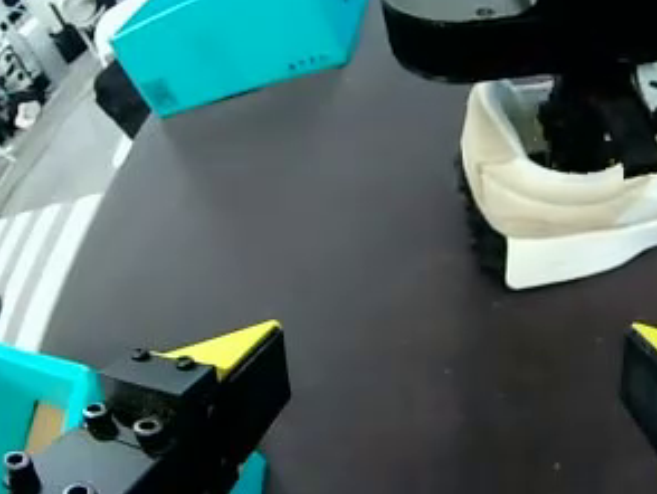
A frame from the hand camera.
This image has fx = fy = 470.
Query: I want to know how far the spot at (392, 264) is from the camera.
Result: about 33 cm
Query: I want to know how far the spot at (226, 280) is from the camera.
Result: about 39 cm
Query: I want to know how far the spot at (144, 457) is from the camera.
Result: about 7 cm
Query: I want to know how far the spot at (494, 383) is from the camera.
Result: about 25 cm
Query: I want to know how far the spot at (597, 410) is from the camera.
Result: about 21 cm
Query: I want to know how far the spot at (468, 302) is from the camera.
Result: about 29 cm
